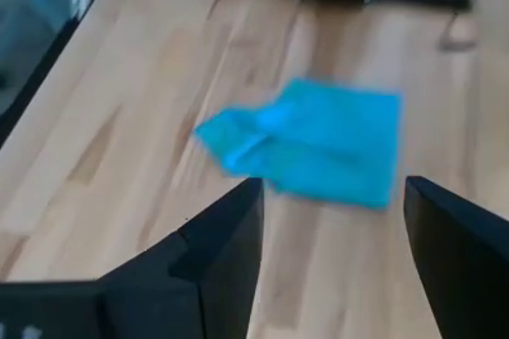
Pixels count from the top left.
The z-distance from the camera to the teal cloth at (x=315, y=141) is 48 cm.
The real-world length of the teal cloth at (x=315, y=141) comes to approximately 23 cm.
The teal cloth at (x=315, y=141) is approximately 14 cm in width.
